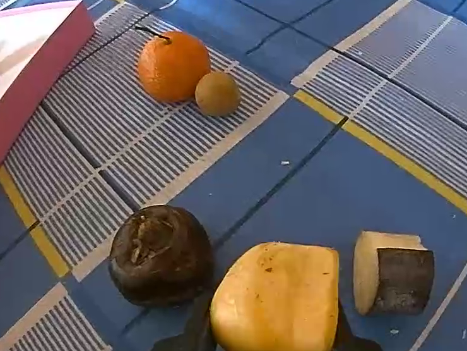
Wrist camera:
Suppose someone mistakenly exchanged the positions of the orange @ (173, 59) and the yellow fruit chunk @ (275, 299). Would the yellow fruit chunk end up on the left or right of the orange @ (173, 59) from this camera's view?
Left.
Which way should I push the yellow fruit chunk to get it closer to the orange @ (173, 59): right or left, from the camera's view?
Left.
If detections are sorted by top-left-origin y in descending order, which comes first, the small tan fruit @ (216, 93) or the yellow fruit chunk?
The yellow fruit chunk.
